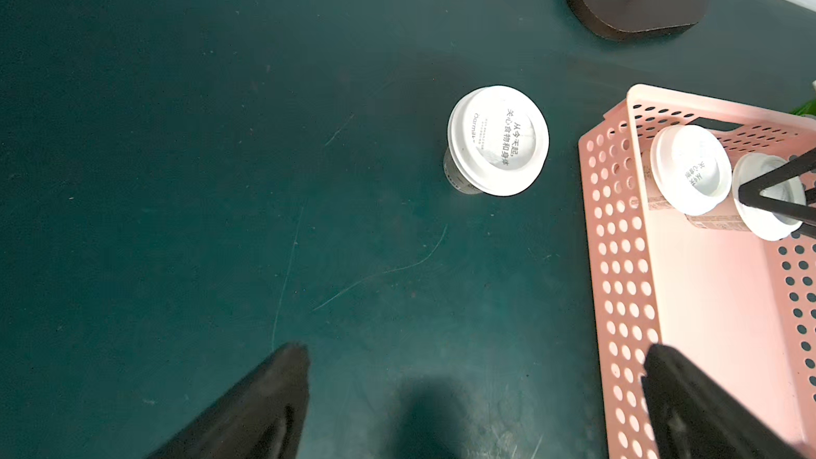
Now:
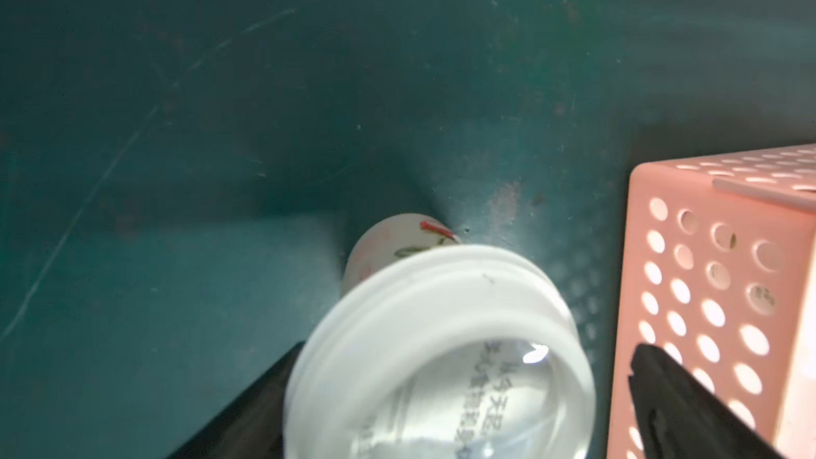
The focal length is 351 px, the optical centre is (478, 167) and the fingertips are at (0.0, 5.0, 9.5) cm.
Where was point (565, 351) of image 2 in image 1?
[536, 123]
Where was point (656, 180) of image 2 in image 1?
[587, 135]
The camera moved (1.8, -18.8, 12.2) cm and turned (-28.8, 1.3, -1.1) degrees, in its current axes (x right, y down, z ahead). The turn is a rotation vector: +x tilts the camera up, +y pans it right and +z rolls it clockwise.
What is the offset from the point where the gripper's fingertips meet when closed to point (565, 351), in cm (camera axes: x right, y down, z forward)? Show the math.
In image 1: (536, 123)
Lens distortion: small
Without the rotation = (536, 123) rotated by (28.8, -1.3, 1.1) degrees = (543, -85)
Shift in y = -85 − 351 = -436 px
Pixels from centre = -85 − 167 = -252 px
Depth = (focal length × move down − pixels from centre × move ahead) / shift = (351 × (-18.8) − (-252) × 12.2) / (-436) = (-6598.8 − (-3074.4)) / (-436) = -3524.4 / (-436) = 8.1 cm
Right of the camera ≈ 2.0 cm
Down from the camera ≈ 4.0 cm
Offset = (right, down, depth) − fingertips = (2.0, 4.0, 8.1) − (0.0, 5.0, 9.5) = (2.0, -1.0, -1.4) cm
Would closing now pinch that exact spot? maybe
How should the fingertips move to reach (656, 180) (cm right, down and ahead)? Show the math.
In image 1: (587, 135)
Lens distortion: small
Without the rotation = (587, 135) rotated by (28.8, -1.3, 1.1) degrees = (601, -66)
Shift in y = -66 − 180 = -246 px
Pixels from centre = -66 − 167 = -233 px
Depth = (focal length × move down − pixels from centre × move ahead) / shift = (351 × (-18.8) − (-233) × 12.2) / (-246) = (-6598.8 − (-2842.6)) / (-246) = -3756.2 / (-246) = 15.3 cm
Right of the camera = (x − centre x) × depth / focal length = (656 − 478) × 15.3 / 351 = 7.8 cm
Down from the camera = (y − centre y) × depth / focal length = (180 − 167) × 15.3 / 351 = 0.6 cm
Offset = (right, down, depth) − fingertips = (7.8, 0.6, 15.3) − (0.0, 5.0, 9.5) = (7.8, -4.4, 5.8) cm
Would closing now pinch that exact spot? no
